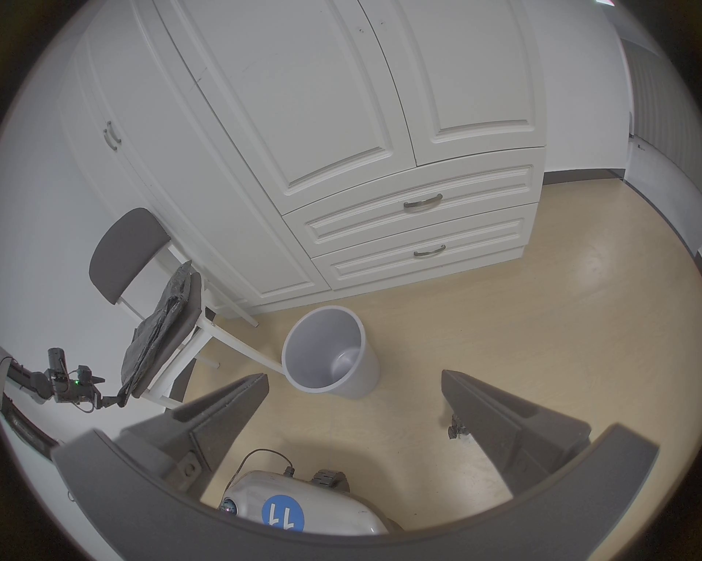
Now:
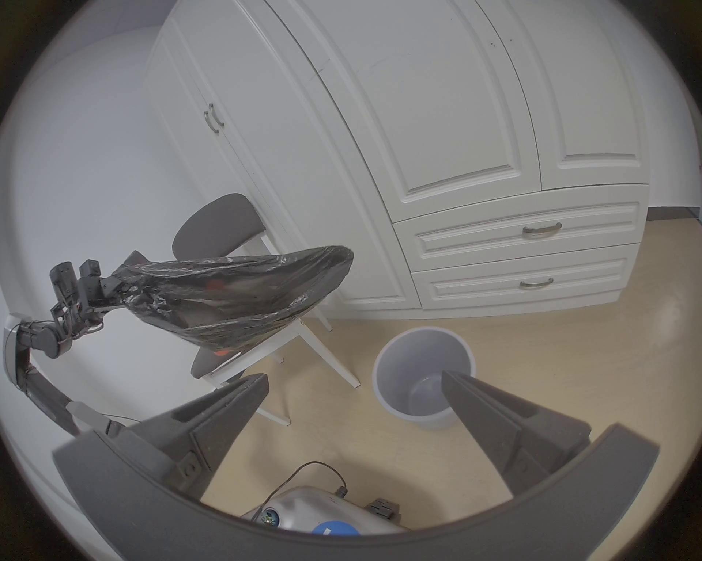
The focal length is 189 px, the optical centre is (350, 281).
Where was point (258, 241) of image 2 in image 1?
[166, 251]
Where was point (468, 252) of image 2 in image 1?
[357, 233]
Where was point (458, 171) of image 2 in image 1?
[331, 160]
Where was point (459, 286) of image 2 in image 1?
[358, 264]
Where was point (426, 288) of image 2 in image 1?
[329, 270]
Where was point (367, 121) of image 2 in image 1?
[242, 124]
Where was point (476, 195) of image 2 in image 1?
[351, 180]
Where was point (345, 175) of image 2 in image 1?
[231, 177]
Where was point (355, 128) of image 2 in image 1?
[233, 132]
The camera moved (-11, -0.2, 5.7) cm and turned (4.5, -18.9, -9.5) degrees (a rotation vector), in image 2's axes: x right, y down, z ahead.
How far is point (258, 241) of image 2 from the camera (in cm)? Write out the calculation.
Match in image 1: (166, 251)
Lens distortion: too large to triangulate
Estimated depth ≈ 80.1 cm
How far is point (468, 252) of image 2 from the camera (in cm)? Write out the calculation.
Match in image 1: (357, 233)
Lens distortion: too large to triangulate
Estimated depth ≈ 47.9 cm
